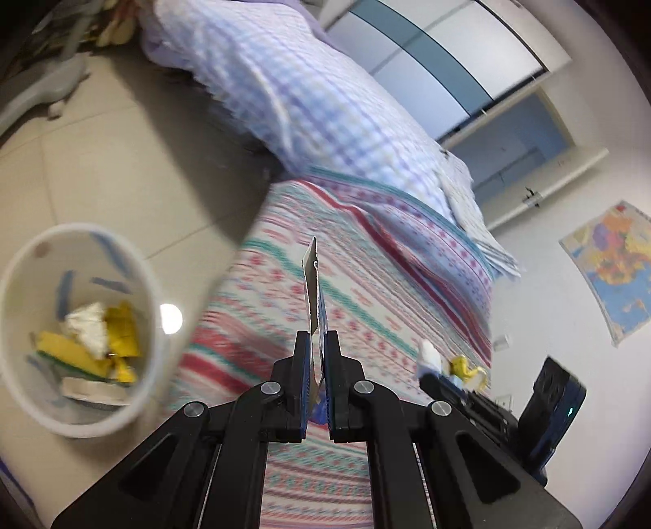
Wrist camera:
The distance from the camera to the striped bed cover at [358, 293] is 335mm.
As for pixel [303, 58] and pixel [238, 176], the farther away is pixel [238, 176].
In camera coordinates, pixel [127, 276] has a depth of 204mm.
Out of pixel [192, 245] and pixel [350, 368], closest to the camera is pixel [350, 368].
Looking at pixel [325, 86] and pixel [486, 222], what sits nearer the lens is pixel [325, 86].
